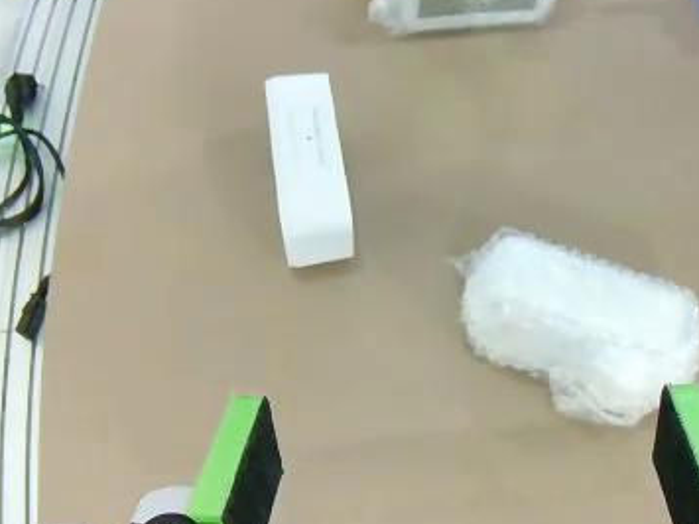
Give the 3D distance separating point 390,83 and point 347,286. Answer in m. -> 0.189
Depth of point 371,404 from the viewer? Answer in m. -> 0.482
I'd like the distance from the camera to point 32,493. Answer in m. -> 0.592
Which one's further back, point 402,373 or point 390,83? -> point 390,83
